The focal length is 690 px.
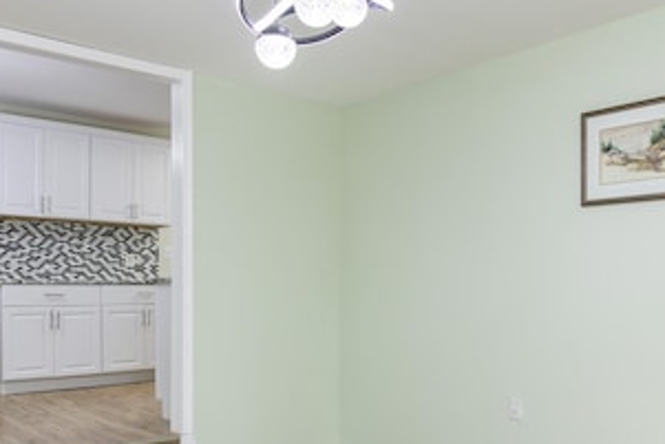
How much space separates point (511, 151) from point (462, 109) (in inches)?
17.3

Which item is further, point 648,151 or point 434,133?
point 434,133

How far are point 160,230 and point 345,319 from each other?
3.08m

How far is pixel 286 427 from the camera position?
4328 mm

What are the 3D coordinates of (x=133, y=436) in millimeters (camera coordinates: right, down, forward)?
(-1187, 1295, 4101)

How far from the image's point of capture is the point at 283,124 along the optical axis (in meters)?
4.50

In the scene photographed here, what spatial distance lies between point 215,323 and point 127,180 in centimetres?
271

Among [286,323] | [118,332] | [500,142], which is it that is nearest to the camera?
[500,142]

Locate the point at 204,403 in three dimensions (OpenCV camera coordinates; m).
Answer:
(-0.74, 1.07, 3.98)

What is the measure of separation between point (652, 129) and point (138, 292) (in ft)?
16.0

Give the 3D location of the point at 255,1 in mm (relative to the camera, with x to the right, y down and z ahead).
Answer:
(-311, -900, 3008)

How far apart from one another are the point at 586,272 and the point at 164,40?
2355 mm

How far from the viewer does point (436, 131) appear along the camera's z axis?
4.07 metres

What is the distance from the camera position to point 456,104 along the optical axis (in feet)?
13.0

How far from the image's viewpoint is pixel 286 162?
449cm

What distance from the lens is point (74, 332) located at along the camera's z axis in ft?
19.9

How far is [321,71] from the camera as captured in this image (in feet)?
13.1

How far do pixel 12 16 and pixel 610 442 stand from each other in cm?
334

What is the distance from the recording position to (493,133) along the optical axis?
3726mm

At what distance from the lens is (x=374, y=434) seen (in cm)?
430

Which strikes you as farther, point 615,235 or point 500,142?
point 500,142

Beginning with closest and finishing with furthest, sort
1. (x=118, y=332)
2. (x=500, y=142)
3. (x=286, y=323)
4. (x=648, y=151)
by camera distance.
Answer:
(x=648, y=151), (x=500, y=142), (x=286, y=323), (x=118, y=332)

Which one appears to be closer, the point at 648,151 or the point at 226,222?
the point at 648,151
